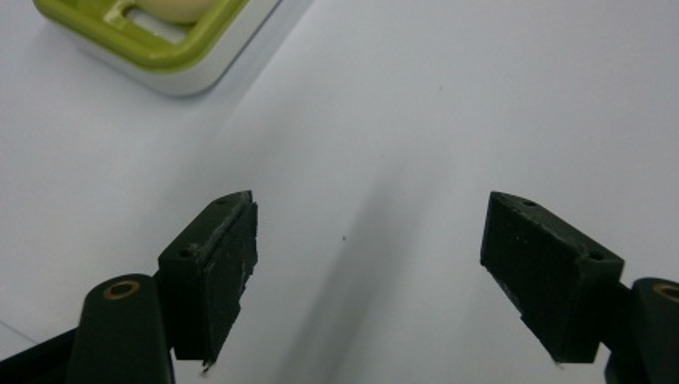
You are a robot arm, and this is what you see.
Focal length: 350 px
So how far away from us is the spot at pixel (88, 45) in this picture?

It's roughly 16.7 centimetres from the lens.

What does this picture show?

Two black gripper fingers are held open above a plain white surface, with part of a green and white object at the top left.

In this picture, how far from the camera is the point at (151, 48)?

Around 15.3 centimetres.

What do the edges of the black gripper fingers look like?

They look rough and worn, with ragged bits along them.

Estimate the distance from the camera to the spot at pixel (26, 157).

Looks like 17.0 centimetres.

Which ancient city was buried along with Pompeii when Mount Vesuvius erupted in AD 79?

Herculaneum

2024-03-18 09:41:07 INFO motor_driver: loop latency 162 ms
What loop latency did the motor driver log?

The motor driver logged a loop latency of 162 ms.

